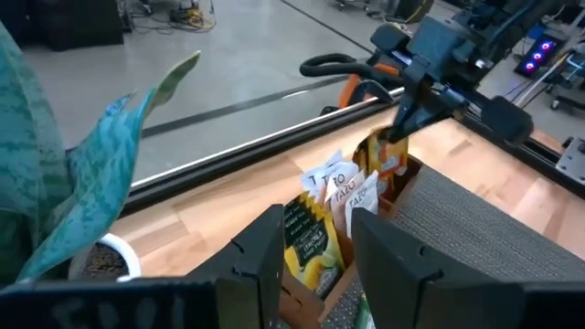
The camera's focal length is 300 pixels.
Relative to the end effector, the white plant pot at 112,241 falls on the left.
